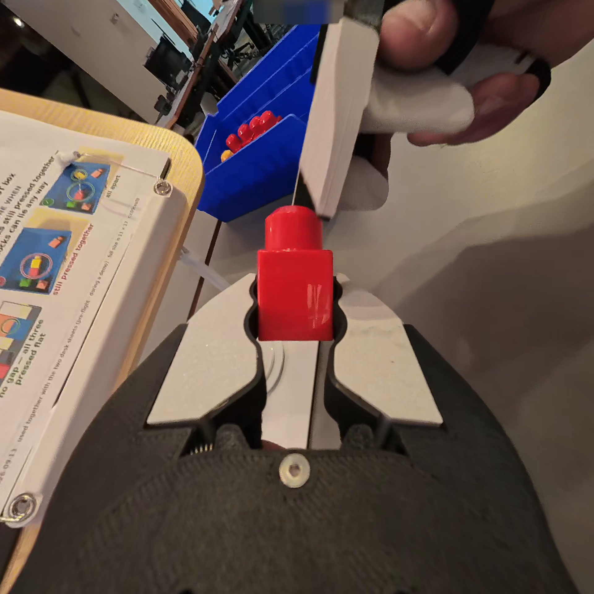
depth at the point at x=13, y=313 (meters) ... 0.159
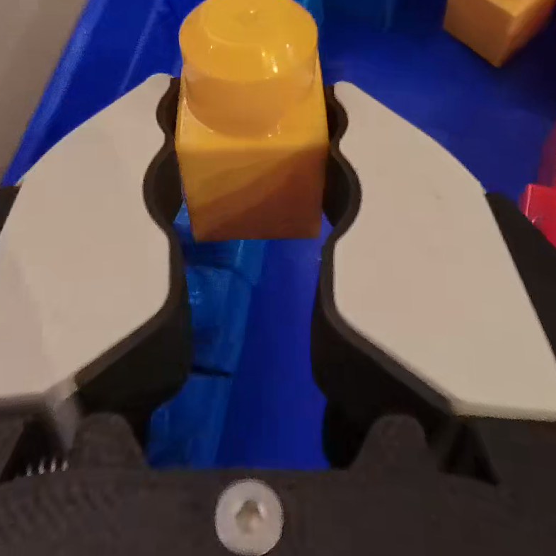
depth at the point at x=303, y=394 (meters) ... 0.225
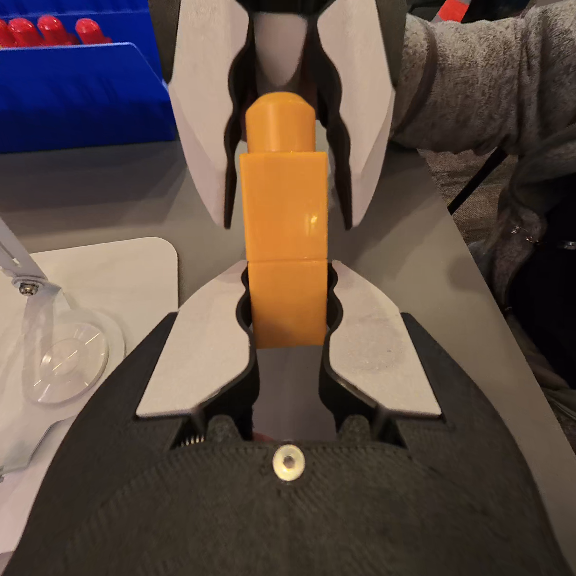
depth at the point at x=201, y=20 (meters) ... 0.096
